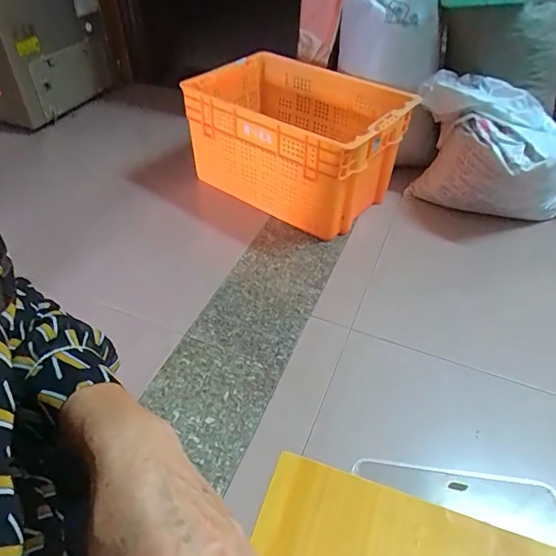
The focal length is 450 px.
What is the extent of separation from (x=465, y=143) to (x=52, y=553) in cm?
131.8

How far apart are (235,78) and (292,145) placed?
502mm

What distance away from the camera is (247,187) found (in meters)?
1.365

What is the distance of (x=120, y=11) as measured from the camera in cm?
195.8

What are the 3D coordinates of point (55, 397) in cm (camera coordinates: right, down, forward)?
(-14.1, 7.6, 28.7)

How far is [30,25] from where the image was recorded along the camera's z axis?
155.2cm

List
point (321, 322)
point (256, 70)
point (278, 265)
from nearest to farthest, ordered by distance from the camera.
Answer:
point (321, 322) → point (278, 265) → point (256, 70)

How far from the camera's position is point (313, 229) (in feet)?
4.363

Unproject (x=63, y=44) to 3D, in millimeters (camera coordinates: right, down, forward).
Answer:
(-782, -851, 1648)

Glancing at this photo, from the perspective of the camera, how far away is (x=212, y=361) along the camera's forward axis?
1006 millimetres

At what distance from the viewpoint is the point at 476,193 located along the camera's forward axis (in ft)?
4.587

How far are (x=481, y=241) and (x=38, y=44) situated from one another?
5.444ft

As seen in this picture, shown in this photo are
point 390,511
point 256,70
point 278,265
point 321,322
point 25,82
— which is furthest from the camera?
point 25,82

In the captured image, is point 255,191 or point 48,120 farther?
point 48,120

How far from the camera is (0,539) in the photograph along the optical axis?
20.6 cm

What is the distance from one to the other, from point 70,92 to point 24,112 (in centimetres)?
19.2

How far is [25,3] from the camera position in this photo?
4.980 ft

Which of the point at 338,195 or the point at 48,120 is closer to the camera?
the point at 338,195

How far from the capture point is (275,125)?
114.0cm

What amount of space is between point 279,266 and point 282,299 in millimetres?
124

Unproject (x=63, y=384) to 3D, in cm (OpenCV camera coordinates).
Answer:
(-14.1, 7.0, 29.7)

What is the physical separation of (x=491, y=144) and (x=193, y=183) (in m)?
1.067

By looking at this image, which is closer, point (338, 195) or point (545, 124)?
point (338, 195)
